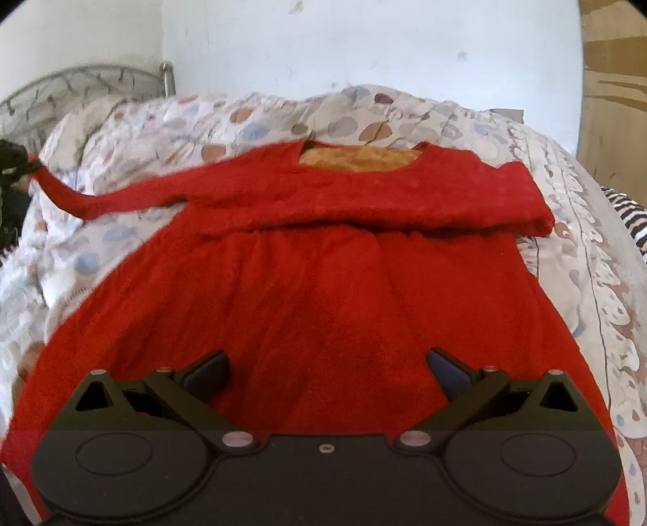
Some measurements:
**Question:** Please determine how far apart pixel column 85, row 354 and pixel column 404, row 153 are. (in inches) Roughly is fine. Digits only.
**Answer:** 16

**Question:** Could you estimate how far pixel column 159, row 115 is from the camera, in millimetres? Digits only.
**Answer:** 654

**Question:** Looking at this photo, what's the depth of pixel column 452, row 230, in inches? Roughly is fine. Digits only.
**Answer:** 9

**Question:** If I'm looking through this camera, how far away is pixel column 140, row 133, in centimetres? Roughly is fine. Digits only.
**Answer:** 57

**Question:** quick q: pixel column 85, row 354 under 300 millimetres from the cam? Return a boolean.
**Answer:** True

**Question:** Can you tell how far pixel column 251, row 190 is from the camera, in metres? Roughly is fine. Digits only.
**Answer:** 0.31

